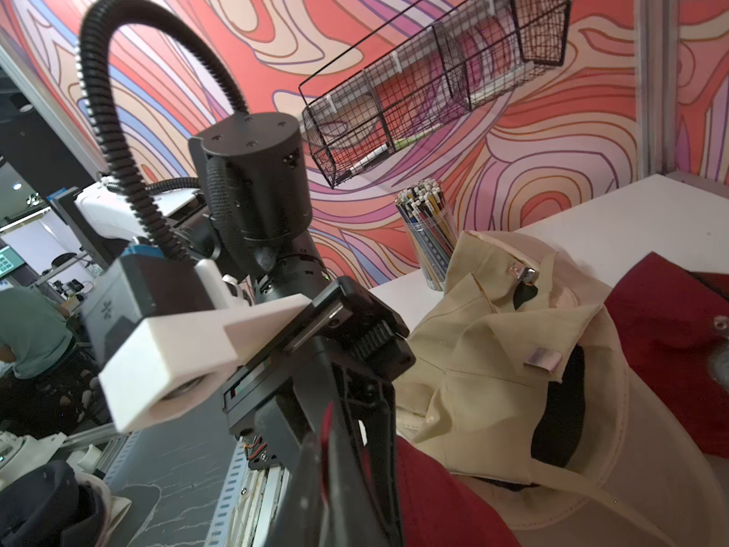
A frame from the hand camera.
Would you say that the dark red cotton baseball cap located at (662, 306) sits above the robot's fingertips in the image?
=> yes
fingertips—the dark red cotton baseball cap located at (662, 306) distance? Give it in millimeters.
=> about 414 mm
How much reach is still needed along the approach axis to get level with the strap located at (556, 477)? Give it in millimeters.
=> about 78 mm
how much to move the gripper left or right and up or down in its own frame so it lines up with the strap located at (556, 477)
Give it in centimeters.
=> right by 17 cm, down by 14 cm
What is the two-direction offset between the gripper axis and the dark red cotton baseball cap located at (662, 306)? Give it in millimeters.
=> right by 347 mm, down by 83 mm
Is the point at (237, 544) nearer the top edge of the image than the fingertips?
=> no
